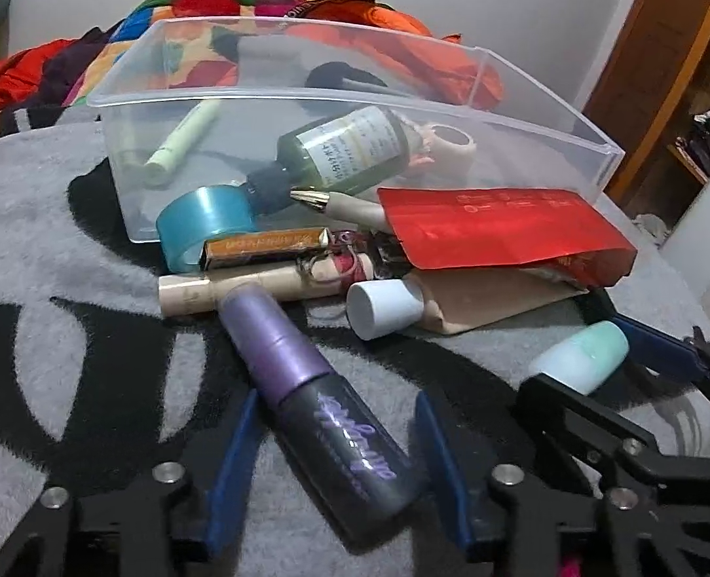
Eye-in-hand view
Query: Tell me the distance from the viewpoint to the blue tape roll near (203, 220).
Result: 13.2 cm
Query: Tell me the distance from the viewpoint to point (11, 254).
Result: 13.8 cm
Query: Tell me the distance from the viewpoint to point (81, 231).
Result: 15.8 cm
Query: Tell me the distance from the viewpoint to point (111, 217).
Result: 16.9 cm
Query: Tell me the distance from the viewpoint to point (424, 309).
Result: 15.1 cm
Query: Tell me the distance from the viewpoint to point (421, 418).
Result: 11.3 cm
